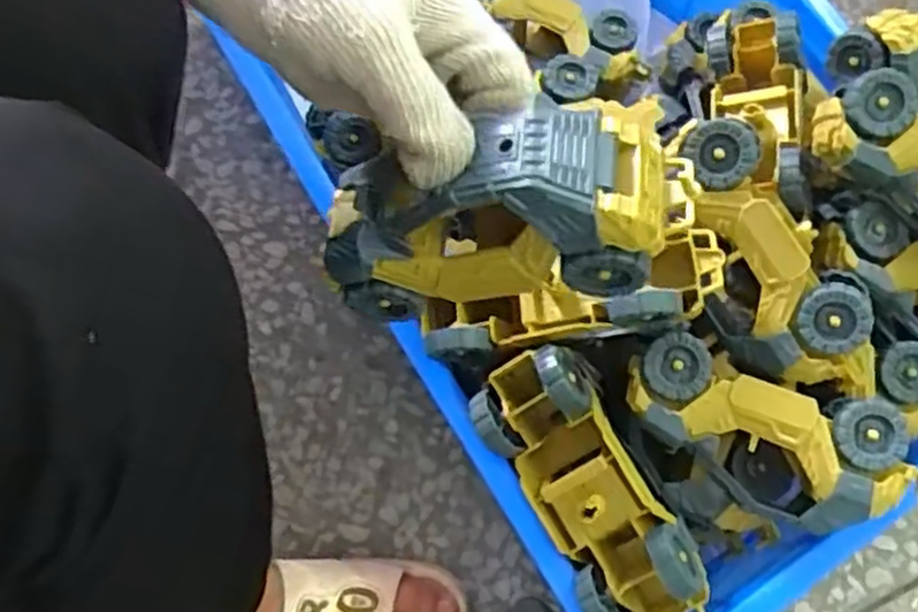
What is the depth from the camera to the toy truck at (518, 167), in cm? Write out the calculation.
Opposite edges: (330, 233), (686, 194)
True size across the view ≈ 15.4 cm
Size in pixels = √((686 − 330)² + (233 − 194)²) = 358 px
Focal length ≈ 820 px
Distance = focal length × true size / size in pixels = 820 × 15.4 / 358 = 35.3 cm
